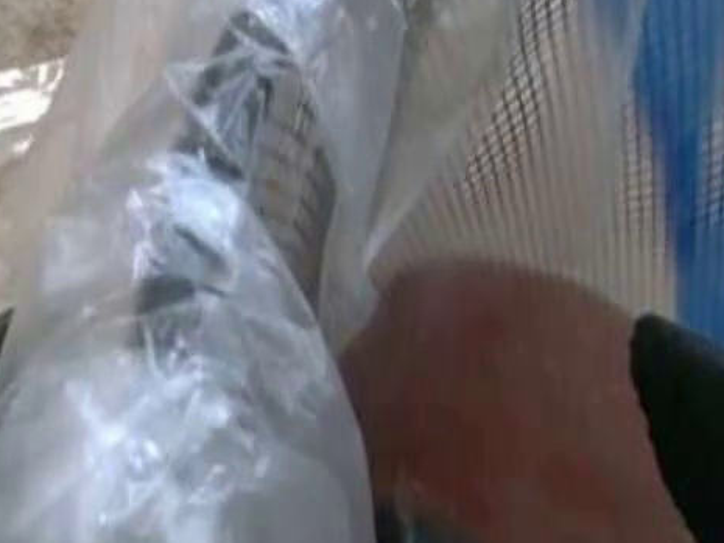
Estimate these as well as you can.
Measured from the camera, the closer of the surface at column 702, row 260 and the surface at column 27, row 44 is the surface at column 702, row 260.
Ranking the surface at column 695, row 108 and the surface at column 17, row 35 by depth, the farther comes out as the surface at column 17, row 35.
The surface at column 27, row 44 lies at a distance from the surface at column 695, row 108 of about 12.8 inches.
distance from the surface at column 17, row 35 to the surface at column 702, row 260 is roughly 13.2 inches
